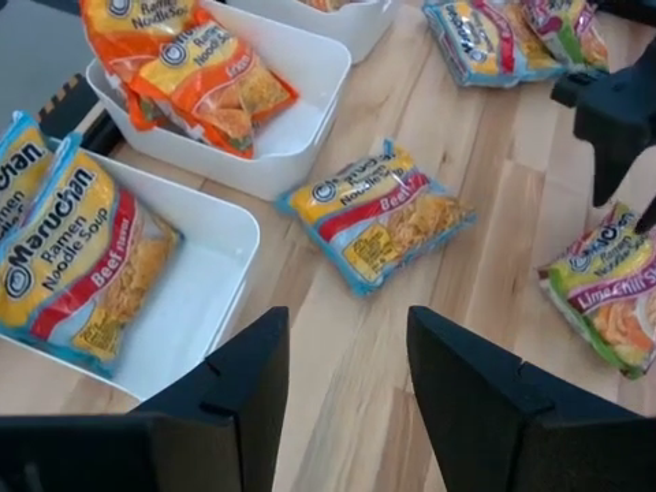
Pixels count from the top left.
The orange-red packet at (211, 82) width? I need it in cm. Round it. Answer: 11 cm
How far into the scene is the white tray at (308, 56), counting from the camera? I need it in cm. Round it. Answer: 41 cm
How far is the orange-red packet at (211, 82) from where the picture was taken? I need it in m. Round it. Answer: 0.37 m
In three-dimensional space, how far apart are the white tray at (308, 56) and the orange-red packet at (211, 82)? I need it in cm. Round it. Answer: 10 cm
